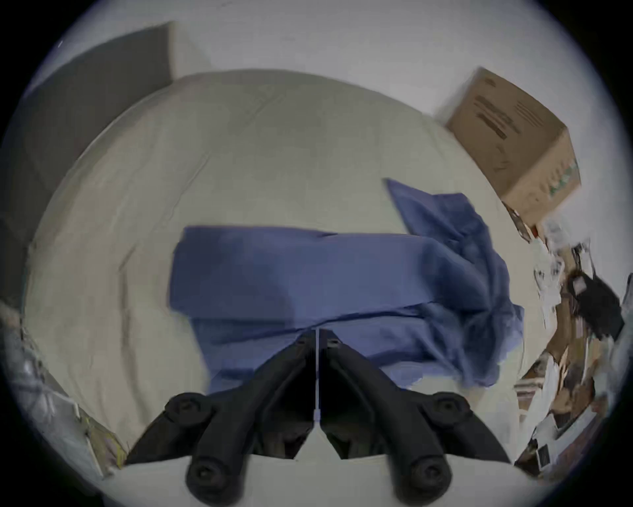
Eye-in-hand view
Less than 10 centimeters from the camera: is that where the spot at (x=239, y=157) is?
No
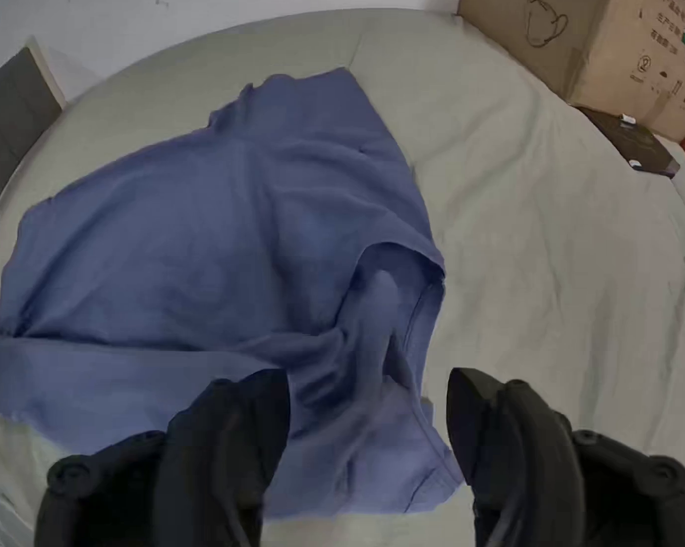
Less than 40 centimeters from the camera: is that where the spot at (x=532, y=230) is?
Yes
